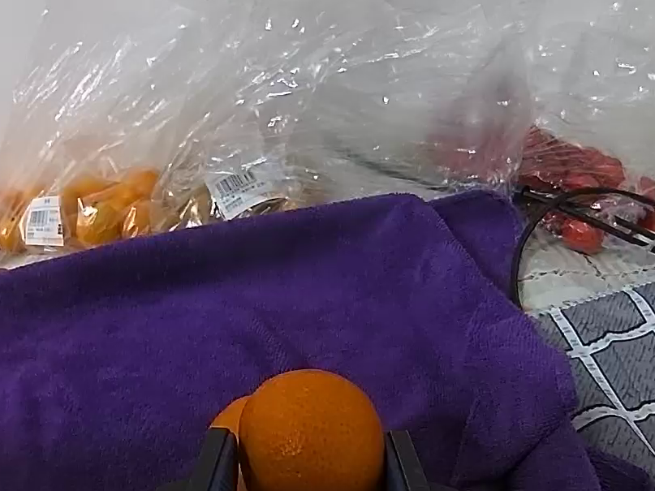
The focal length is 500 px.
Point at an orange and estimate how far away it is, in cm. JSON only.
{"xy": [308, 428], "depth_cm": 10.2}
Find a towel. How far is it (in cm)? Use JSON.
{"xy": [70, 385], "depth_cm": 21.7}
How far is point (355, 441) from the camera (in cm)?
10.3
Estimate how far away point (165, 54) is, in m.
0.31
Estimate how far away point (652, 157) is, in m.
0.28
